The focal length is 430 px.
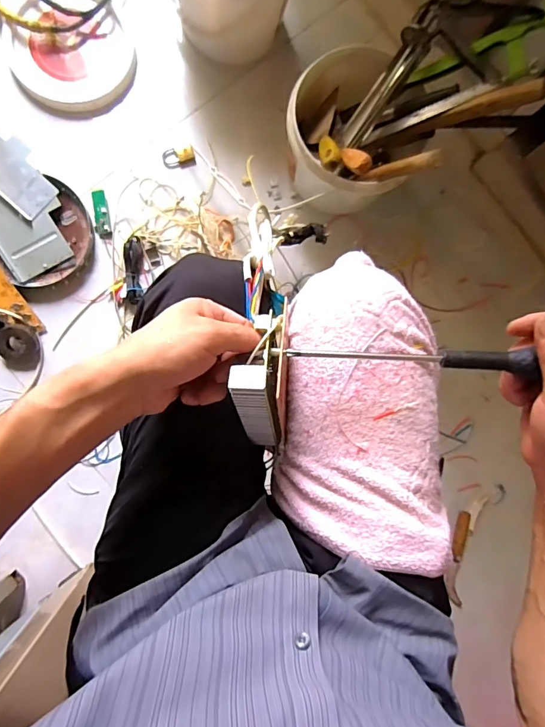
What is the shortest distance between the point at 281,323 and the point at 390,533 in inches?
8.00

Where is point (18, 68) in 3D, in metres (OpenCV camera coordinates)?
(-0.454, -0.526, 0.770)

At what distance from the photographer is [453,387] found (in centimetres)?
84.6

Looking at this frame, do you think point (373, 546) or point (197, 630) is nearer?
point (197, 630)

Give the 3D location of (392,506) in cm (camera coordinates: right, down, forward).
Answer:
(10.4, 12.4, 37.3)

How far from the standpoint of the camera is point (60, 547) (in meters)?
0.761

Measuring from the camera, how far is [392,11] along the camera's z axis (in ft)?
2.753

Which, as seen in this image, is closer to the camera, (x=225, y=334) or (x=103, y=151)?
(x=225, y=334)

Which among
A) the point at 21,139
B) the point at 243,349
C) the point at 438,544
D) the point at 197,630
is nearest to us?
the point at 197,630

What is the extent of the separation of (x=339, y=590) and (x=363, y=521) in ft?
0.214

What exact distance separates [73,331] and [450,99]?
722 mm

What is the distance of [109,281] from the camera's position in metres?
0.788

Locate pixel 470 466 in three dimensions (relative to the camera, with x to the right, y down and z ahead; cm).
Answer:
(39.2, 20.5, 85.6)

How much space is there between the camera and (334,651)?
301 mm

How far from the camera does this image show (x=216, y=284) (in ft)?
1.323

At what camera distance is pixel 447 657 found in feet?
1.238

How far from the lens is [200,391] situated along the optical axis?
0.341m

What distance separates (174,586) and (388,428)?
23.5cm

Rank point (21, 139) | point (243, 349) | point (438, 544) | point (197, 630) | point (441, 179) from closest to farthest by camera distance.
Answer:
point (197, 630)
point (243, 349)
point (438, 544)
point (21, 139)
point (441, 179)

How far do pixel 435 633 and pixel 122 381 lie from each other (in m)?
0.349

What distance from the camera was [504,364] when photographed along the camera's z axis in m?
0.335

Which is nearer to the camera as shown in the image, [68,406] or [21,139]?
[68,406]

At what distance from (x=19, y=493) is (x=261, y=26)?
31.90 inches
